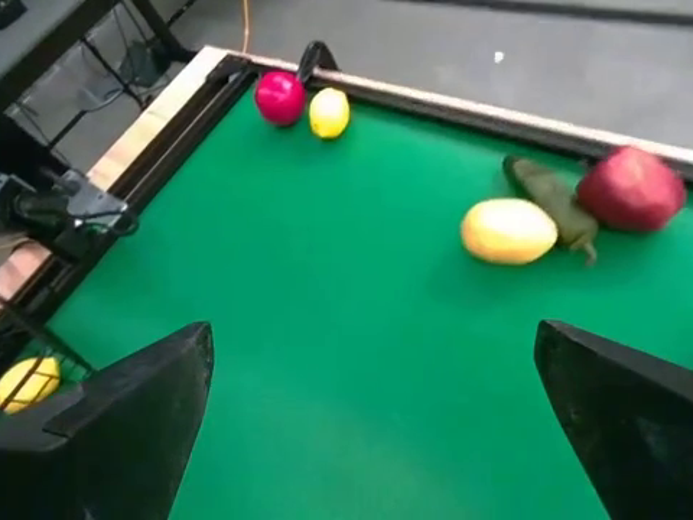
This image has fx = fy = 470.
1. How far into the scene is the spot at pixel (622, 403), counting from the camera? Reply in plain English.
80 mm from the camera.
2. I'd like the distance from the camera to the spot at pixel (338, 321). Reply in plain English.
It's about 477 mm away.
3. Distance of the spot at pixel (298, 29) relative to the spot at pixel (87, 298)? Reply in plain English.
About 2170 mm apart.
4. What's the distance from my viewpoint to the spot at pixel (87, 298)? Reply in plain English.
622 mm from the camera.
5. Depth to the spot at pixel (487, 438), please. Reply in plain English.
378 mm, roughly.
